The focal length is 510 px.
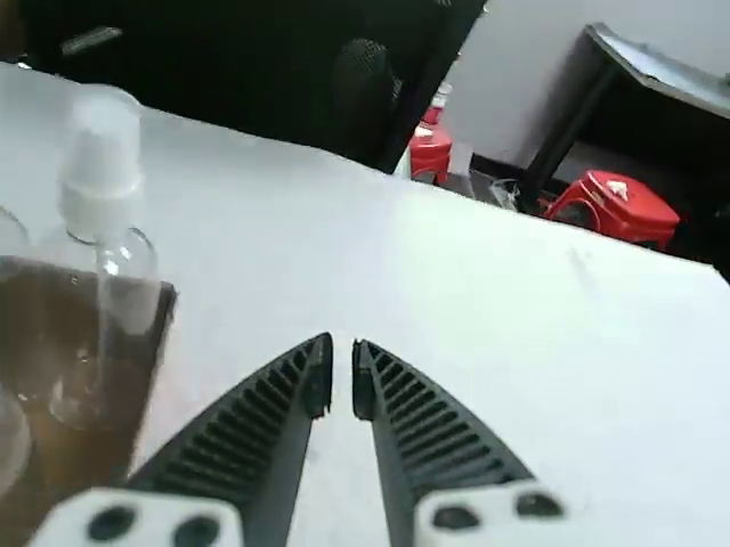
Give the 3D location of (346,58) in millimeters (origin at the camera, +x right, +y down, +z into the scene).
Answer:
(-30, -224, 537)

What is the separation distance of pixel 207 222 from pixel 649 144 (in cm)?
202.8

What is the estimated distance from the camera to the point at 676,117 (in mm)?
1893

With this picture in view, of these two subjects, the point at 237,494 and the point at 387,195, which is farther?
the point at 387,195

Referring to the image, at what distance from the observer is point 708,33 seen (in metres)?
1.876

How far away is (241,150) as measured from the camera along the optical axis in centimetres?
46.6

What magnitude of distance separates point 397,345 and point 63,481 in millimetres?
199

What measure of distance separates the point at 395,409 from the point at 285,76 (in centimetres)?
52.2

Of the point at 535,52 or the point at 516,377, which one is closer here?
the point at 516,377

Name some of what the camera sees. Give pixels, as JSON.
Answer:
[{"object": "bottle", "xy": [99, 215]}, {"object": "box", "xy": [128, 385]}]

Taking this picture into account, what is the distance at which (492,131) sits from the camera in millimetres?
2115

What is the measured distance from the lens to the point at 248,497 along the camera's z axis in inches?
3.14

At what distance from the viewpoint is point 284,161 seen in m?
0.479

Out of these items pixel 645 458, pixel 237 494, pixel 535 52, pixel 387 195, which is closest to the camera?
pixel 237 494

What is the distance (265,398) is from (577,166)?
2172 mm

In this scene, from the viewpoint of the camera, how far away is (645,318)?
0.475 metres

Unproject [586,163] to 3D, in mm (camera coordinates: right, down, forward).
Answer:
(838, -436, 2044)

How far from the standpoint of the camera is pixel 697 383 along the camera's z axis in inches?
17.16
